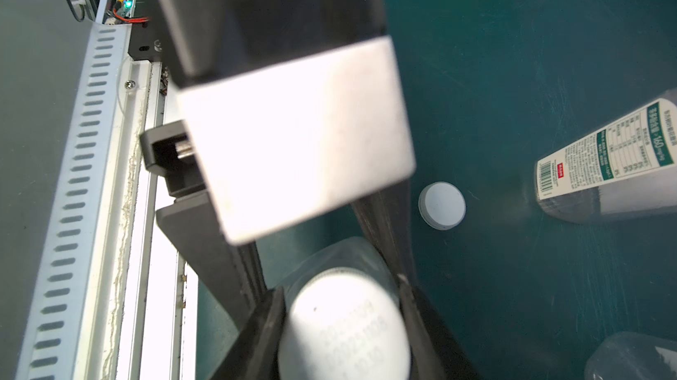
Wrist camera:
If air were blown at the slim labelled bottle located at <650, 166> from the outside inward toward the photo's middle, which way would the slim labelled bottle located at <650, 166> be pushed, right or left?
Left
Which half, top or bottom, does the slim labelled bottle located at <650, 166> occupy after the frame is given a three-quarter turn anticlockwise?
Bottom
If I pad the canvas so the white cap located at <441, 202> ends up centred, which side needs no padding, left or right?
Left
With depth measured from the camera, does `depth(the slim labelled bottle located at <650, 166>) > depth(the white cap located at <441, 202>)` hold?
No
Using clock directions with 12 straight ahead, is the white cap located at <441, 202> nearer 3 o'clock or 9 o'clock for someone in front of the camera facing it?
9 o'clock
